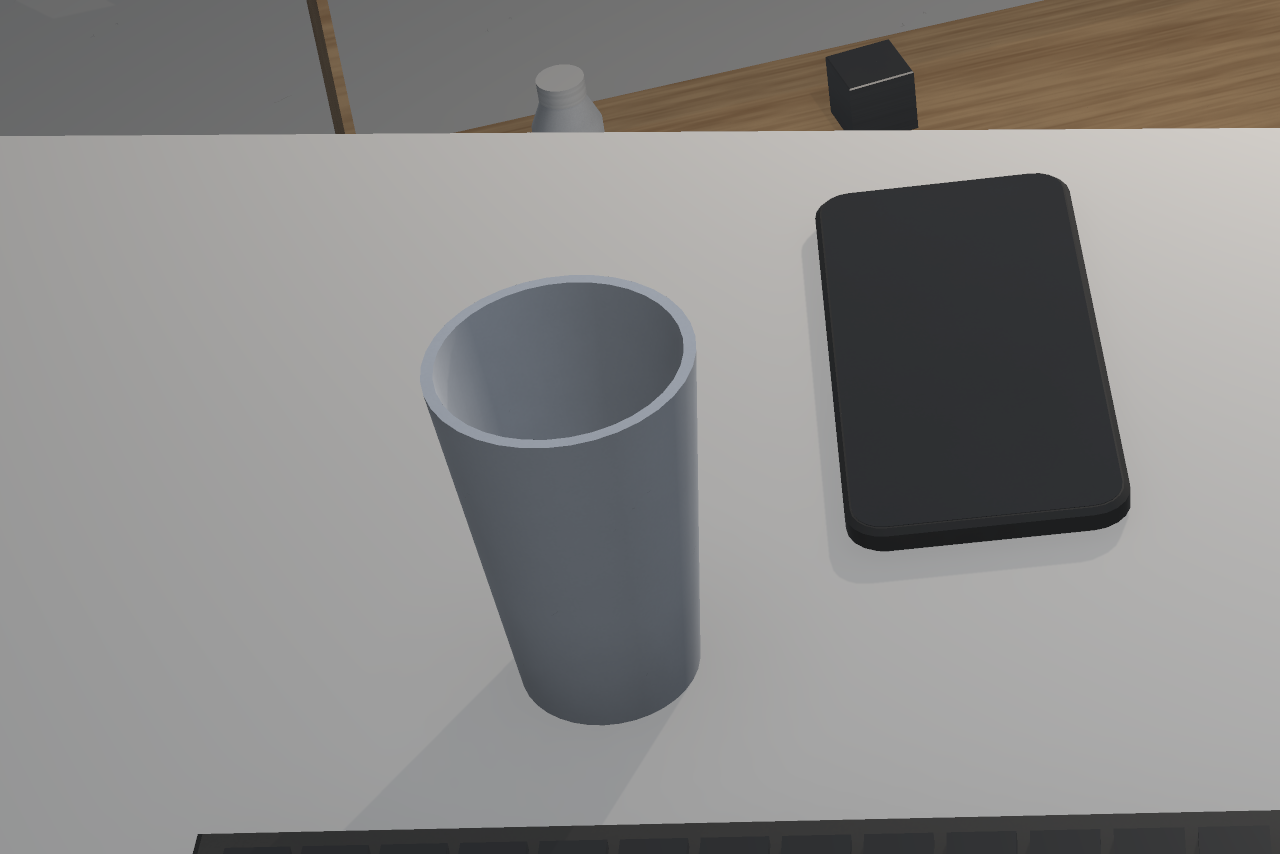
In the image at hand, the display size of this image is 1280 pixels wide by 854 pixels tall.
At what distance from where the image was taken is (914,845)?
748 mm

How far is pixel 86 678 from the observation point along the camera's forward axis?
853 millimetres

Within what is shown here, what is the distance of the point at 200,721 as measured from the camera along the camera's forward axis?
2.739 ft

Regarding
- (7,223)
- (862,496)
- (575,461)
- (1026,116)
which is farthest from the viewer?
(1026,116)

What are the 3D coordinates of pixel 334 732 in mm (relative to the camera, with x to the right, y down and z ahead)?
(-77, 77, 826)

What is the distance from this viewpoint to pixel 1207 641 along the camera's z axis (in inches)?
31.99

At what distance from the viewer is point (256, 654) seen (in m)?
0.852

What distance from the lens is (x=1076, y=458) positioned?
860mm

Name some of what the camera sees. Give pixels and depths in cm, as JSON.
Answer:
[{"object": "phone", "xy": [966, 365], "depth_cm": 89.6}]

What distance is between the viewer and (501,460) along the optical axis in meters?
0.753

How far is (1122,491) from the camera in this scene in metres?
0.848

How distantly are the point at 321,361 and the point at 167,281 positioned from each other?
70mm

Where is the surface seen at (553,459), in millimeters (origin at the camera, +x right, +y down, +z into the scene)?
(-20, 7, 749)

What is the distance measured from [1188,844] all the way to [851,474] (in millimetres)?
164

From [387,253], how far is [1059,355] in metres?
0.214

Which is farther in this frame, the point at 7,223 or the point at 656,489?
the point at 7,223

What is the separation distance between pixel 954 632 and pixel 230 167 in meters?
0.323

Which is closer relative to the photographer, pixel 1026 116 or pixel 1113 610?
pixel 1113 610
